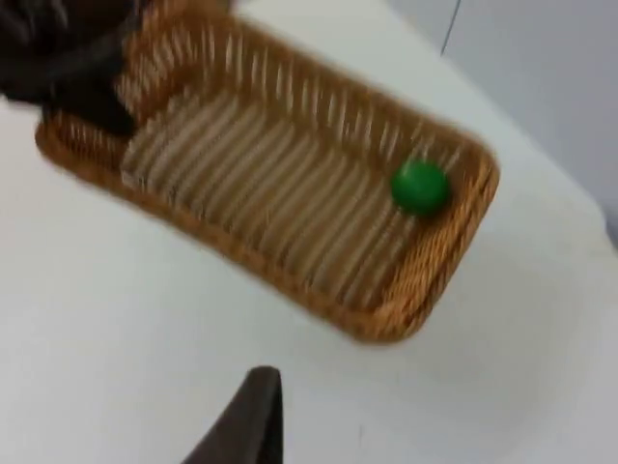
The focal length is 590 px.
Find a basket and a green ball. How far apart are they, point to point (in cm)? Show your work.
Basket: pixel (261, 150), depth ~ 51.9 cm
Green ball: pixel (419, 184), depth ~ 47.5 cm
Gap in the image plane ~ 13.6 cm
Depth gap = 51.9 - 47.5 = 4.4 cm
Straight-line distance = sqrt(gap in the image plane**2 + depth gap**2) = sqrt(13.6**2 + 4.4**2) = 14.3 cm
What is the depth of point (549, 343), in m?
0.578
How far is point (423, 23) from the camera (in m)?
0.753
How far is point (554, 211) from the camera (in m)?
0.655
